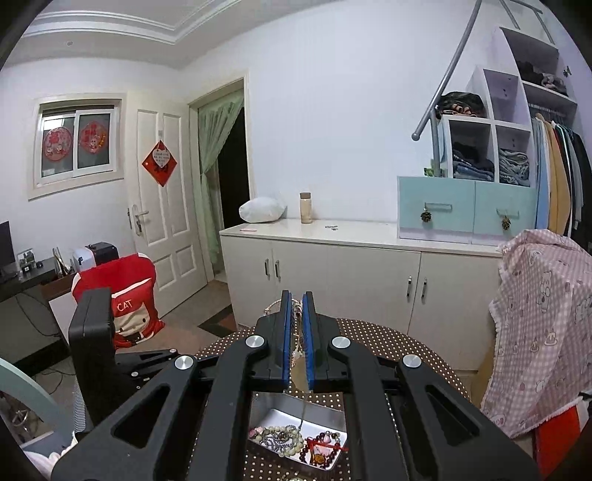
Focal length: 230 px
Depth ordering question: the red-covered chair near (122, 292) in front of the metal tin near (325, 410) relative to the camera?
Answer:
No
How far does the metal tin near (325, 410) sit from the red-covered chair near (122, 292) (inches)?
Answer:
39.6 in
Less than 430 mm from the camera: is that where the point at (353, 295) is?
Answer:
No
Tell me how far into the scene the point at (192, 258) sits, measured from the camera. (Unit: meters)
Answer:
2.170 m
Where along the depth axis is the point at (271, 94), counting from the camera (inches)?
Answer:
57.7 in
